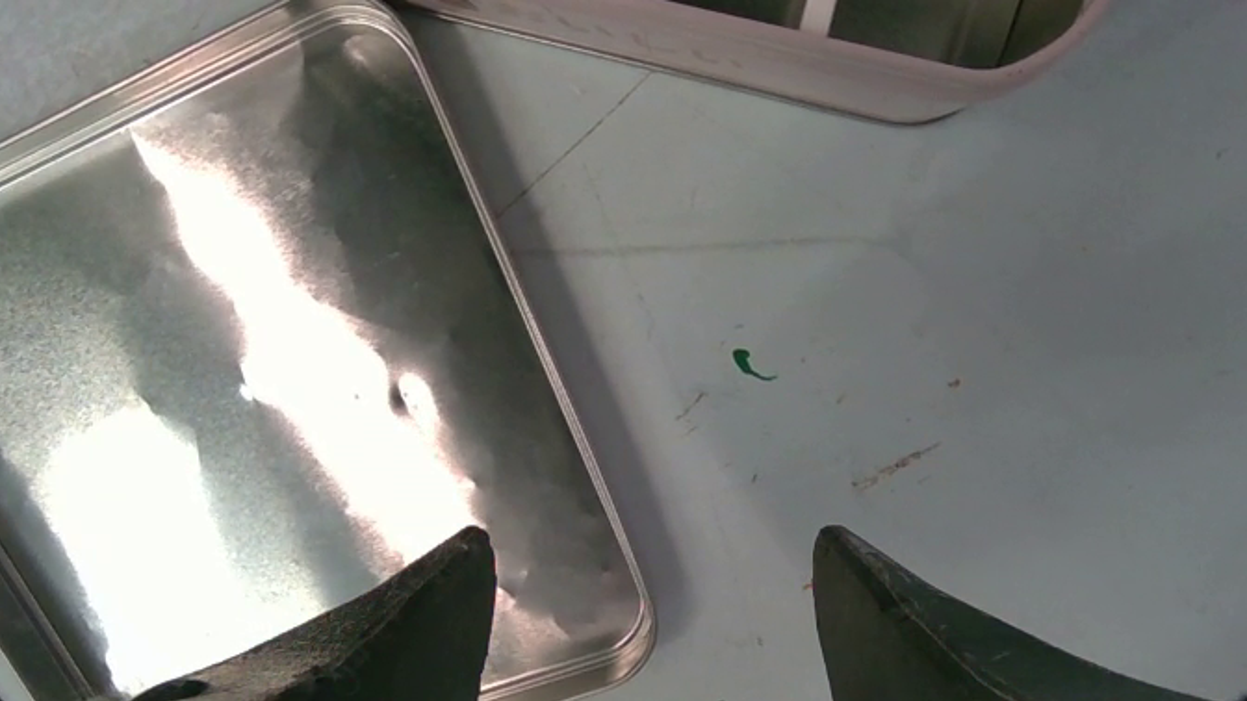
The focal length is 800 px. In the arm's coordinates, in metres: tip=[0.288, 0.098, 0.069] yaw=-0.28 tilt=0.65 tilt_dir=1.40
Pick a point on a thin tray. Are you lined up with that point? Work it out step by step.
Thin tray: at (210, 390)
Where the gripper would land if lowered straight down: (672, 457)
Gap right in the picture ≈ -0.126 m
Gap up in the picture ≈ 0.018 m
Picture right, in the arm's axes = (cos(yaw), sin(yaw)) = (cos(-0.28), sin(-0.28)) = (0.961, -0.276)
Picture up, in the arm's axes = (-sin(yaw), cos(yaw)) = (0.276, 0.961)
Move = gap right × picture right + gap up × picture up = -0.126 × (0.961, -0.276) + 0.018 × (0.276, 0.961) = (-0.116, 0.052) m
New position = tip + move = (0.288, 0.098) + (-0.116, 0.052) = (0.172, 0.150) m
Distance to move = √((-0.116)² + 0.052²) = 0.127 m
Lined up (within 0.02 m)? 0.127 ≥ 0.02, so no
